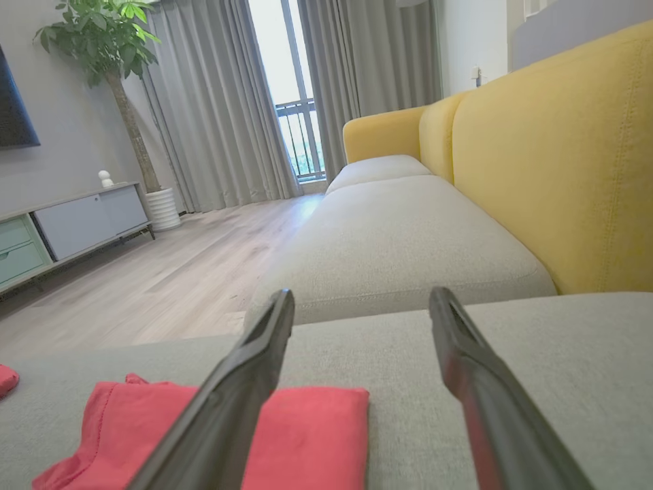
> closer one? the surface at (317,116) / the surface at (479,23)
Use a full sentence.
In the comparison between the surface at (317,116) and the surface at (479,23), the closer to the camera is the surface at (479,23).
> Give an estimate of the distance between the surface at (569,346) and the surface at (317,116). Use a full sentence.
From the surface at (569,346) to the surface at (317,116) it is 11.9 ft.
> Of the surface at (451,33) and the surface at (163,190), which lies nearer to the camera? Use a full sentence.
In the comparison between the surface at (451,33) and the surface at (163,190), the closer to the camera is the surface at (451,33).
